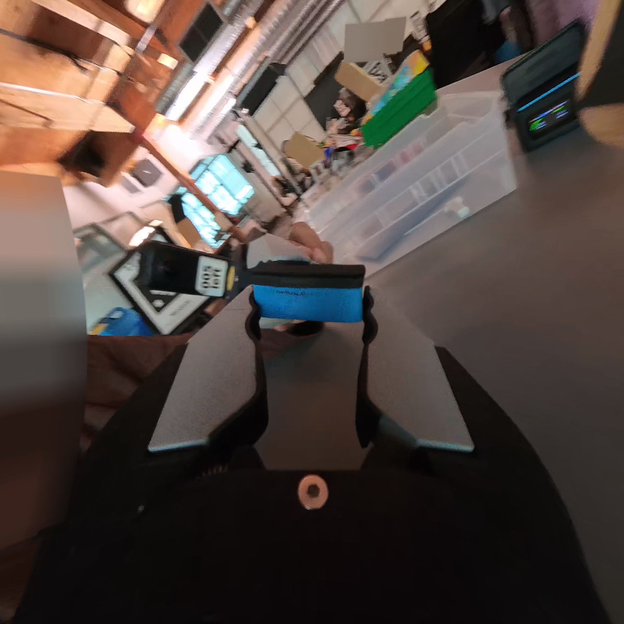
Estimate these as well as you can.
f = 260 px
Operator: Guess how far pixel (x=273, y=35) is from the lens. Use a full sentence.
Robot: The camera sees pixel (x=273, y=35) at a depth of 489.7 cm.
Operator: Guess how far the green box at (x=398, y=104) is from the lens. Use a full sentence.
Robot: The camera sees the green box at (x=398, y=104) at a depth of 98.1 cm.
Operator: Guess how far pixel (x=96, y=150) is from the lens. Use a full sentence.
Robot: The camera sees pixel (x=96, y=150) at a depth of 454.6 cm.
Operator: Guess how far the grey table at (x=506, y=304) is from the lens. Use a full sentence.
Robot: The camera sees the grey table at (x=506, y=304) at a depth of 21.3 cm.
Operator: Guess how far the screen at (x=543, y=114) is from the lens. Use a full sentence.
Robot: The camera sees the screen at (x=543, y=114) at a depth of 30.3 cm.
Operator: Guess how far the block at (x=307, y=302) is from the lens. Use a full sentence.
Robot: The camera sees the block at (x=307, y=302) at a depth of 11.2 cm.
